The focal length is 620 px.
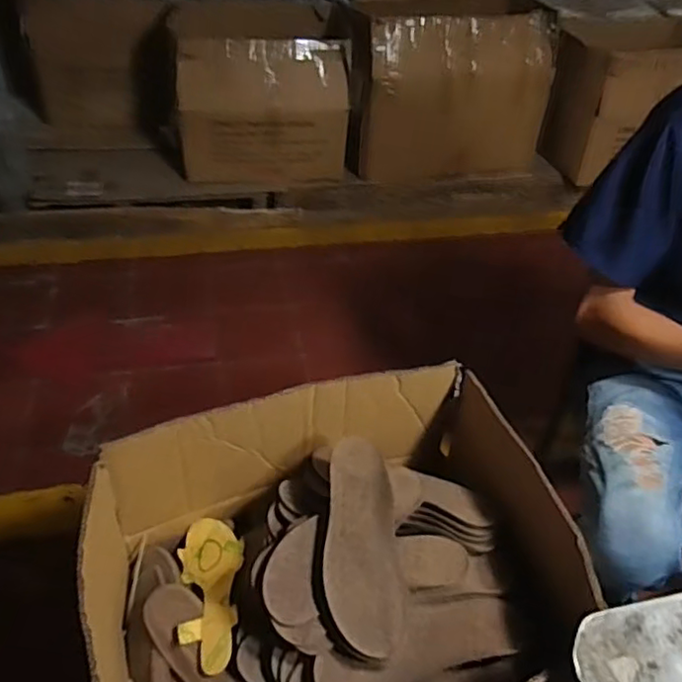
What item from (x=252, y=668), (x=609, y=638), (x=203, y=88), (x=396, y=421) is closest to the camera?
(x=609, y=638)

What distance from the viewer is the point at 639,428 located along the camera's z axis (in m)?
0.772

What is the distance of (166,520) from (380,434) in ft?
1.078

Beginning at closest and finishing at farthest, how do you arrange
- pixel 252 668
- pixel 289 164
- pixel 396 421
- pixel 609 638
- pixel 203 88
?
pixel 609 638
pixel 252 668
pixel 396 421
pixel 203 88
pixel 289 164

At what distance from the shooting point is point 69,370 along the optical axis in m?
1.450

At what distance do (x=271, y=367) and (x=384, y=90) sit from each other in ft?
3.132

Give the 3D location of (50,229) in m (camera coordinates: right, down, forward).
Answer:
(-0.873, -0.335, 1.871)

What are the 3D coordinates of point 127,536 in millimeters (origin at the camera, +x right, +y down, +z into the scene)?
(-291, 265, 845)

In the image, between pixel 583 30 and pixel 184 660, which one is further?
pixel 583 30

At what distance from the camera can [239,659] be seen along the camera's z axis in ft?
2.293

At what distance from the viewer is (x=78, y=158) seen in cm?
198.6

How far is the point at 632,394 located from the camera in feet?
2.791

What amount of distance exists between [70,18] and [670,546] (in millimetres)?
2179

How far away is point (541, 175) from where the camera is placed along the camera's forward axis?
212.6 cm

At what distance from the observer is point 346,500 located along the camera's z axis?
75.6 cm

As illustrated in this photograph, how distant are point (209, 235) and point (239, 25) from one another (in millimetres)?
615

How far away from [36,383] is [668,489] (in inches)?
50.05

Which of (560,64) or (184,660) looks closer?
(184,660)

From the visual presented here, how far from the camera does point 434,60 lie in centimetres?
187.0

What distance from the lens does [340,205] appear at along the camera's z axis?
2063mm

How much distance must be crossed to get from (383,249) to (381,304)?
0.569 ft

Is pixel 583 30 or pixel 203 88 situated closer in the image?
pixel 203 88

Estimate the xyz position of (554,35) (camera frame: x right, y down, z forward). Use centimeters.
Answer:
(64.6, -92.8, 188.7)
